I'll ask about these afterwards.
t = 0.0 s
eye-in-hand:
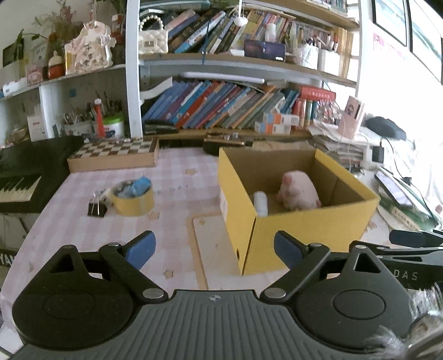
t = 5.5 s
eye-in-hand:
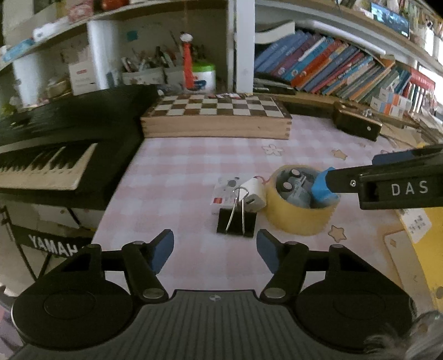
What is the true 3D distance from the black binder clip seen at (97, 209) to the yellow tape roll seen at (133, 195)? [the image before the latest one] 3.5 inches.
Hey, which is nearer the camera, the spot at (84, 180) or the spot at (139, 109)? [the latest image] The spot at (84, 180).
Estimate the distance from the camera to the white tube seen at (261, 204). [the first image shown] 15.3 inches.
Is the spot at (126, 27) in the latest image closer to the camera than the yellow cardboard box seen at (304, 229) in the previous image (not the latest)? No.
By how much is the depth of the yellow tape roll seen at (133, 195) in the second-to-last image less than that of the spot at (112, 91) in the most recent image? 3.2 inches.
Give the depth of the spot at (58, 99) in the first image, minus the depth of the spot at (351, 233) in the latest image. 18.0 inches.
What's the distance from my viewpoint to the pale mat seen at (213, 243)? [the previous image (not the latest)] 13.4 inches.
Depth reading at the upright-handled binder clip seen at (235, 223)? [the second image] 8.7 inches.
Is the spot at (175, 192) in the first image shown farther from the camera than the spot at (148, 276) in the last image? Yes.
